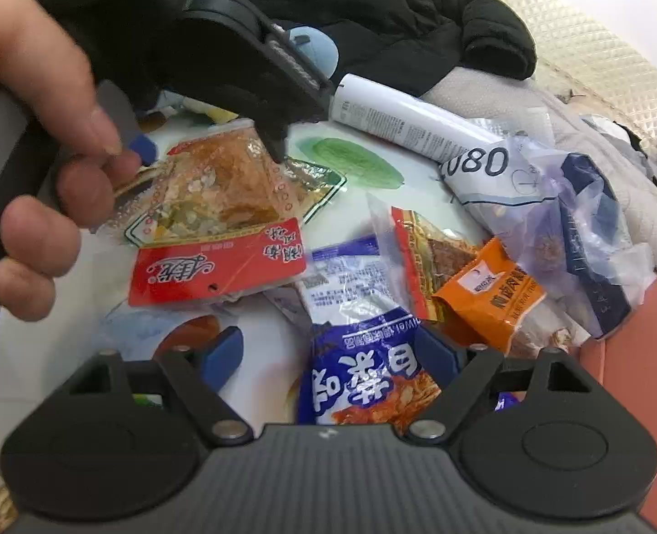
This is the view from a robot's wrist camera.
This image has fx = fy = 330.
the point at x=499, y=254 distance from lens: 23.0 cm
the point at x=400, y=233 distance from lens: 22.0 cm
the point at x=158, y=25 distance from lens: 7.6 cm
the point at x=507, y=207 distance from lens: 23.8 cm
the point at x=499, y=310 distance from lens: 18.0 cm
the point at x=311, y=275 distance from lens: 17.5 cm
